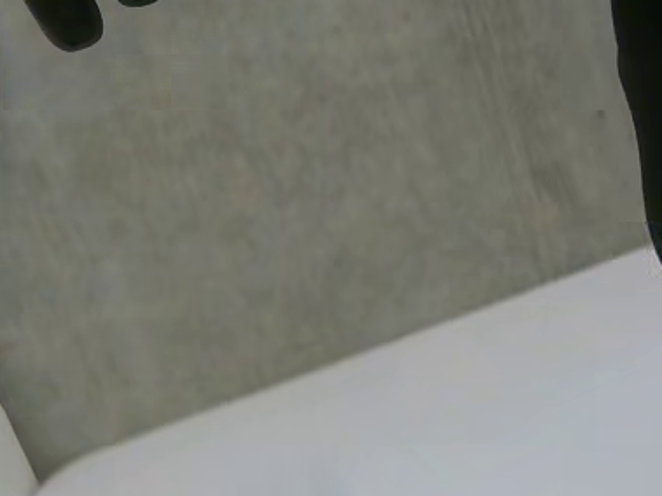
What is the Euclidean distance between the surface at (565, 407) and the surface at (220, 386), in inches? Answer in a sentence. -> As the crow flies, the surface at (565, 407) to the surface at (220, 386) is 13.8 inches.
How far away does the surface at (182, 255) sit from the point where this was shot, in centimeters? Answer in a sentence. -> Looking through the camera, the surface at (182, 255) is about 68.3 centimeters away.
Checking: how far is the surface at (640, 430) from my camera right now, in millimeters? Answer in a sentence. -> The surface at (640, 430) lies at roughly 464 millimeters from the camera.
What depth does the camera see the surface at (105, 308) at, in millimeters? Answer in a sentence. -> The distance from the camera to the surface at (105, 308) is 686 millimeters.
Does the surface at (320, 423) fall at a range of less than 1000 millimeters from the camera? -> Yes
